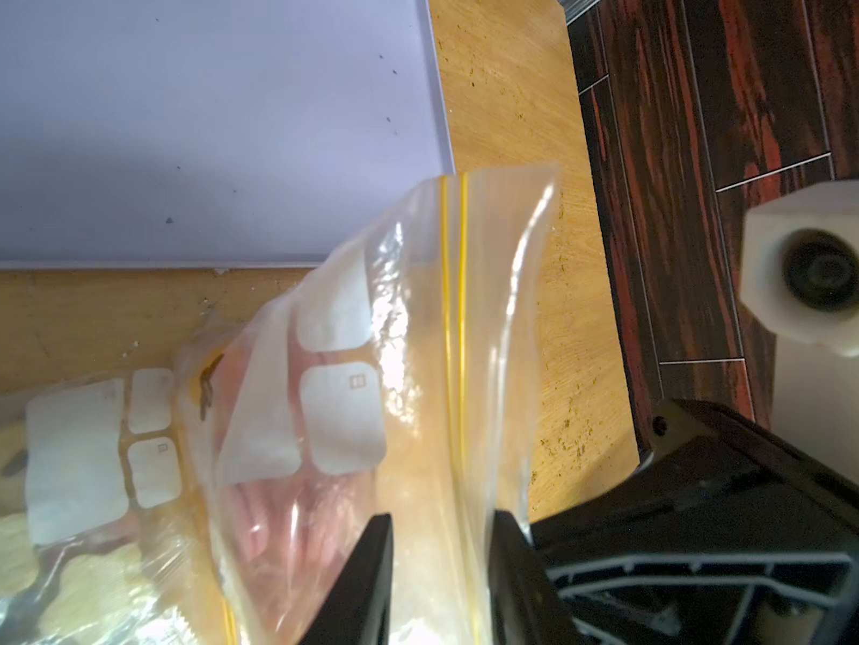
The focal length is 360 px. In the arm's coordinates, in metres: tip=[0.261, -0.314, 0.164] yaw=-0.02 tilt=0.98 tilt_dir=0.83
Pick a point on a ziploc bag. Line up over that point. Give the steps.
Ziploc bag: pixel (58, 547)
Going straight down, the gripper lands at: (434, 531)
Error right in the image ≈ -0.070 m
Error up in the image ≈ -0.015 m
Image right, in the arm's axes = (cos(yaw), sin(yaw)) = (cos(-0.02), sin(-0.02)) = (1.000, -0.020)
Image up, in the arm's axes = (-sin(yaw), cos(yaw)) = (0.020, 1.000)
Move = error right × image right + error up × image up = -0.070 × (1.000, -0.020) + (-0.015) × (0.020, 1.000) = (-0.070, -0.014) m
New position = tip + move = (0.261, -0.314) + (-0.070, -0.014) = (0.191, -0.328) m
Distance to move = √((-0.070)² + (-0.014)²) = 0.071 m
Lined up already (within 0.02 m)? 0.071 ≥ 0.02, so no
